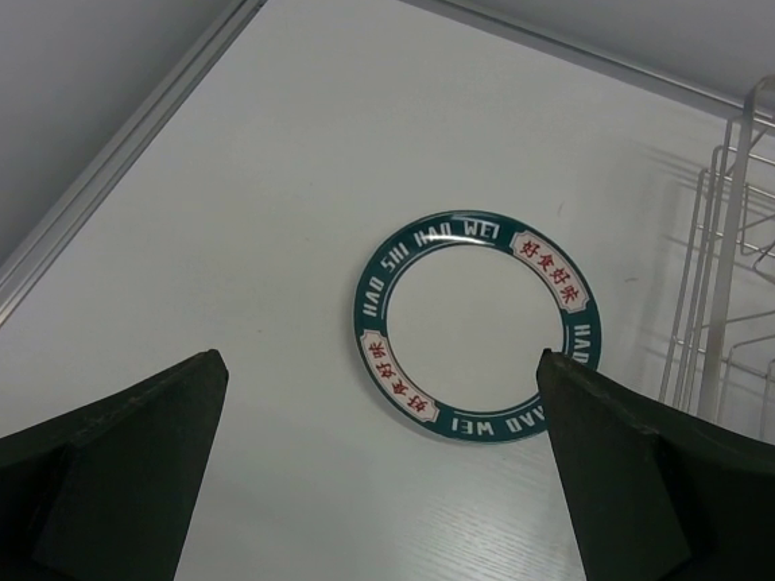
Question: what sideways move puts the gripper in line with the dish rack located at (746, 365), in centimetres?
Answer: The sideways correction needed to align the end effector with the dish rack located at (746, 365) is 27.0 cm right.

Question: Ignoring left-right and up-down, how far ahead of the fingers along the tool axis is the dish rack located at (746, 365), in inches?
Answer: Moving straight along its axis, the tool tip reaches the level of the dish rack located at (746, 365) after 5.3 in.

